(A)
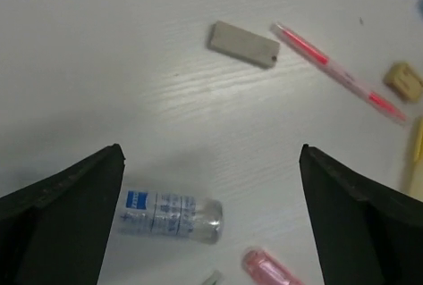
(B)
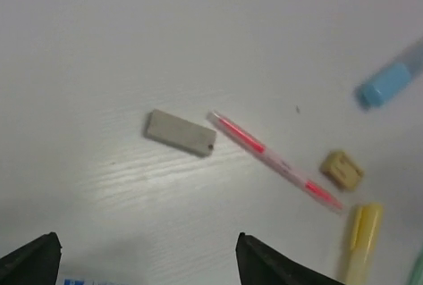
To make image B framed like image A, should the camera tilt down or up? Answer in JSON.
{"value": "down"}
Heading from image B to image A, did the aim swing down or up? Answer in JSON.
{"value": "down"}
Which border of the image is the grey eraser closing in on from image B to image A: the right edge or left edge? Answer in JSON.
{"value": "right edge"}
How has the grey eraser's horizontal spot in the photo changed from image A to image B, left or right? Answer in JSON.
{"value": "left"}
